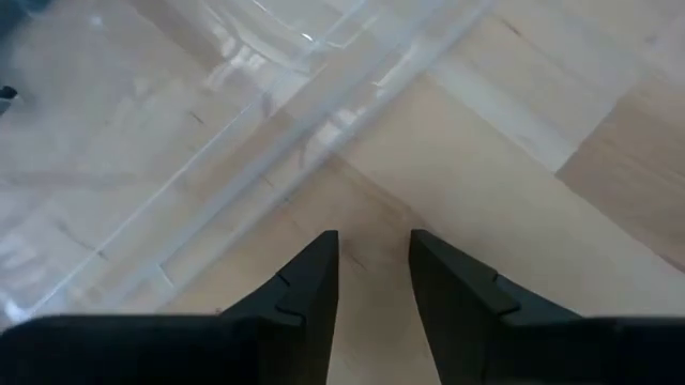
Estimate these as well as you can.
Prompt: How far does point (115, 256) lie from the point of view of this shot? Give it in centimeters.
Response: about 12.6 cm

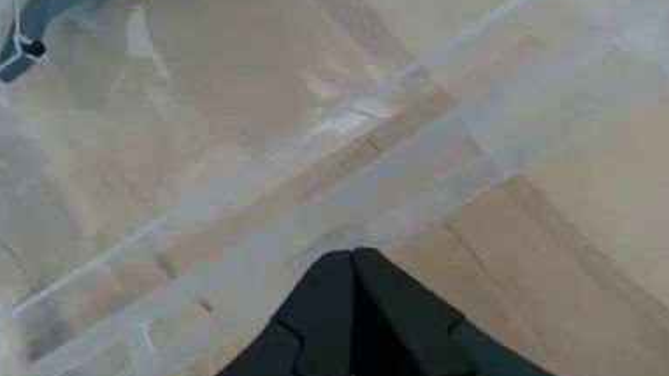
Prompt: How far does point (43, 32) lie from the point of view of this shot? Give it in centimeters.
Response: about 19.2 cm

